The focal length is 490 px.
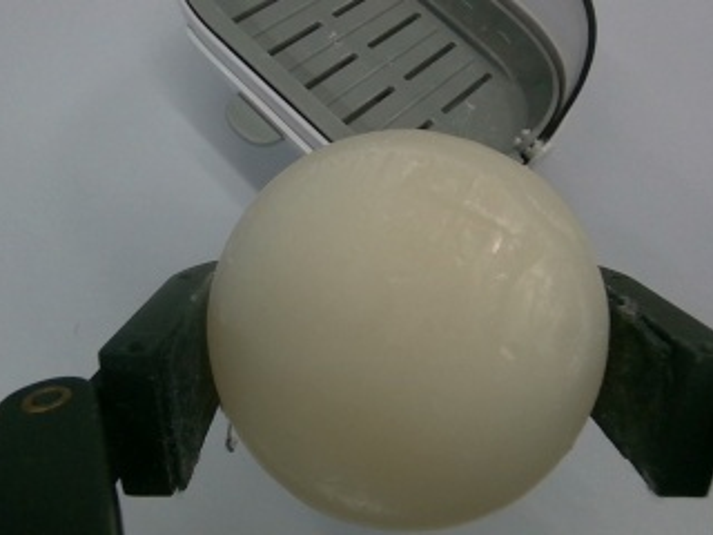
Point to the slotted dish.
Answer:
[391,59]

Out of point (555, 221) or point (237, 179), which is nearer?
point (555, 221)

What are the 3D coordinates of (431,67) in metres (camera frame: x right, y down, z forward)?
(0.028, -0.075, 0.182)

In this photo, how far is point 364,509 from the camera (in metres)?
0.075

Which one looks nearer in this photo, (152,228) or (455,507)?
(455,507)

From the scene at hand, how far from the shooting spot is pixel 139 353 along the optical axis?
6.6 cm

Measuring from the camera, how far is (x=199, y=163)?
0.610 ft

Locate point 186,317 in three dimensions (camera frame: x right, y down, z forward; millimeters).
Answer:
(-27, 8, 76)

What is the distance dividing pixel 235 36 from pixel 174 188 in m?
0.059

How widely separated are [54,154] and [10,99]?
0.033 meters

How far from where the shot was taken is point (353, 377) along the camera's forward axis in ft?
0.238

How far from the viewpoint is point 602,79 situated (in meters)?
0.189

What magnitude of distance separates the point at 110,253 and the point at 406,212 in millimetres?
146

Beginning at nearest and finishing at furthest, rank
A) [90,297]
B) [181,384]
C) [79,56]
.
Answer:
[181,384] < [90,297] < [79,56]

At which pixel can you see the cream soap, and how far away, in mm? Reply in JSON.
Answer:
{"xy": [408, 328], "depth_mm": 72}

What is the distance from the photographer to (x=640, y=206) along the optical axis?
0.177m

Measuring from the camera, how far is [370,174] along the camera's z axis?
0.247 ft

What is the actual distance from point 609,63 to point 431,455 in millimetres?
184

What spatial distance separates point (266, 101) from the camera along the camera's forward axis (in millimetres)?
169
